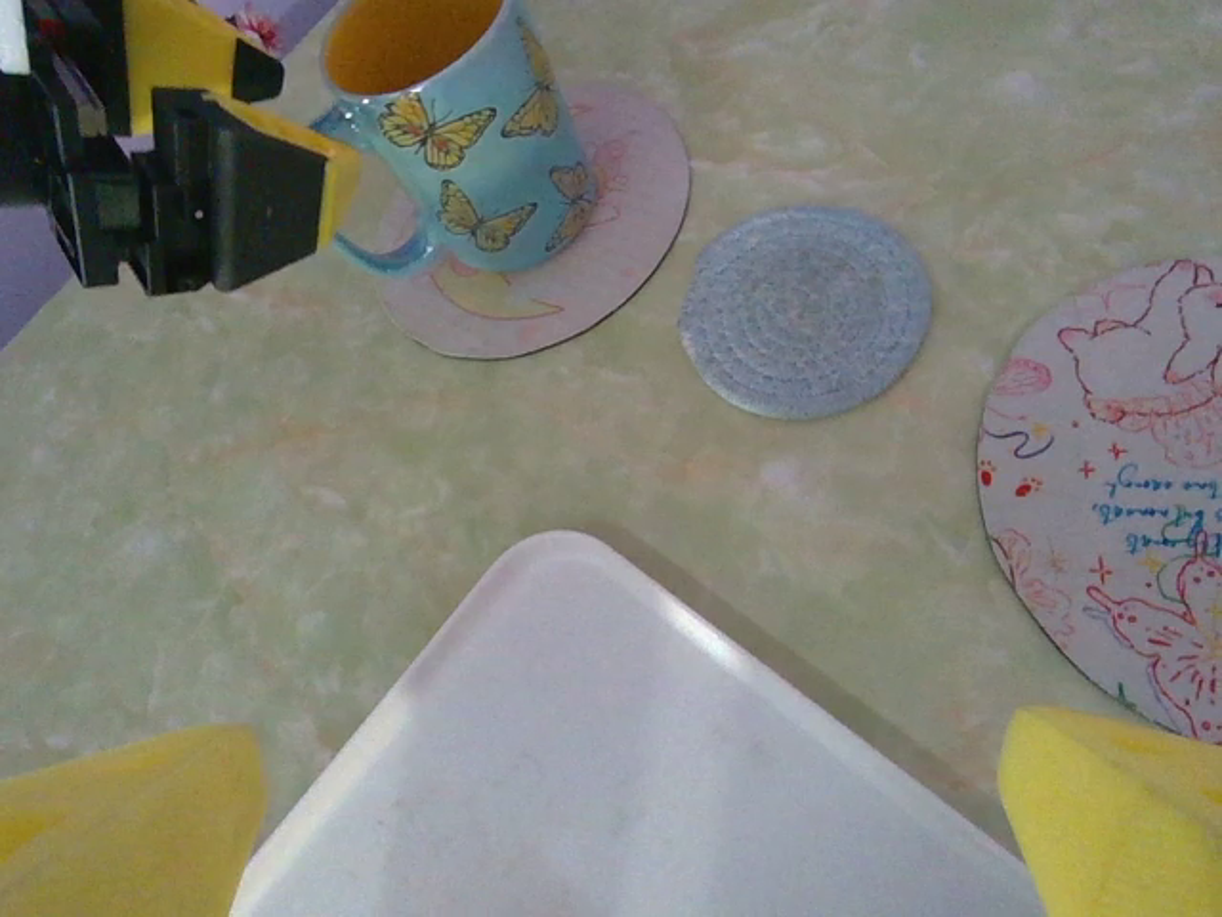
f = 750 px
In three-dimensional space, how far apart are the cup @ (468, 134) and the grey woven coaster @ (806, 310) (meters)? 0.158 meters
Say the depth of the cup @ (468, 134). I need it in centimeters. 29.8 centimeters
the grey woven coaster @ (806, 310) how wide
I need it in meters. 0.106 meters
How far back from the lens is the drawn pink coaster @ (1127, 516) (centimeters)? 25.7 centimeters
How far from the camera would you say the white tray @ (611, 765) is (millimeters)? 272 millimeters
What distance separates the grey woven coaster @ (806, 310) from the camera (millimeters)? 320 millimeters
